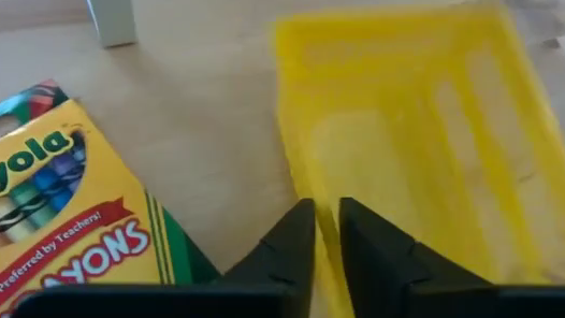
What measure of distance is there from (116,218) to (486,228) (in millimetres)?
178

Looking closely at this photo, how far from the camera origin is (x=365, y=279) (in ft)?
0.26

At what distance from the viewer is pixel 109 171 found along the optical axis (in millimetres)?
139

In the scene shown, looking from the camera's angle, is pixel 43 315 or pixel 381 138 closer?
pixel 43 315

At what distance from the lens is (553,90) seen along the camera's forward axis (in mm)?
252

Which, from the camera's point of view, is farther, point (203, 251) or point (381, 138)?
point (381, 138)

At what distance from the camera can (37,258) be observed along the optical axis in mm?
124

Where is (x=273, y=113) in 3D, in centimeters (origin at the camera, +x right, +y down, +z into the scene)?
(-0.4, -2.3, 17.7)

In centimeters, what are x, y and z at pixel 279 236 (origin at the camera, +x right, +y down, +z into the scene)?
(-0.1, 1.7, 7.7)

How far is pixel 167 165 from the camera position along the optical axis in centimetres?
15.6

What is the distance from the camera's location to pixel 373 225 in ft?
0.28

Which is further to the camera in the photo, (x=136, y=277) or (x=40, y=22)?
(x=40, y=22)

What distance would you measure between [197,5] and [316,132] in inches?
3.62

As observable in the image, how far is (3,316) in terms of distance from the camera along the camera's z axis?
118 millimetres

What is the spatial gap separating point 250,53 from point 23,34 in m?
0.10

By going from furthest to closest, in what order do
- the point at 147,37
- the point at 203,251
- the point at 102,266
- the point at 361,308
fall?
the point at 147,37 > the point at 203,251 > the point at 102,266 > the point at 361,308

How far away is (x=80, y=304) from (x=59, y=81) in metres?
0.15

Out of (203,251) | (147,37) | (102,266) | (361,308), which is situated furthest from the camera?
(147,37)

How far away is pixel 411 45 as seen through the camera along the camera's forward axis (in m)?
0.16

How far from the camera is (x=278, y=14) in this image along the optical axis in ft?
0.65

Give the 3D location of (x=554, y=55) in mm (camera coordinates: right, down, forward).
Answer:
(219, -83, 265)

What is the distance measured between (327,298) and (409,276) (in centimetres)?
10.7

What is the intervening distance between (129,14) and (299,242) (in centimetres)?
12.4
